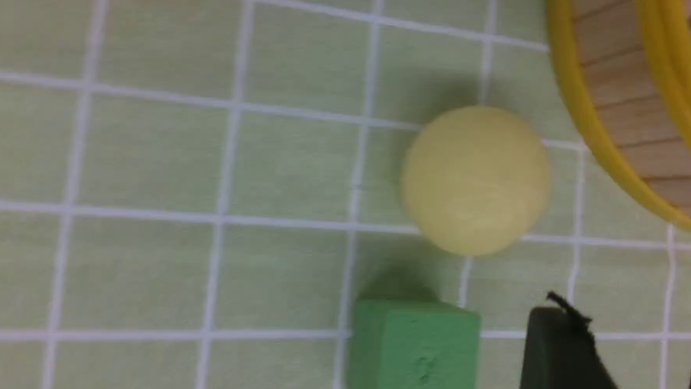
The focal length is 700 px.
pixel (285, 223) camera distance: 255mm
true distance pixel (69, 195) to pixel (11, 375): 60mm
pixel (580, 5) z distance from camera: 268mm
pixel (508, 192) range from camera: 242mm
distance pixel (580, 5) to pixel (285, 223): 141mm
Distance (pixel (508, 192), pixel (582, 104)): 65mm
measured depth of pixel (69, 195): 234mm
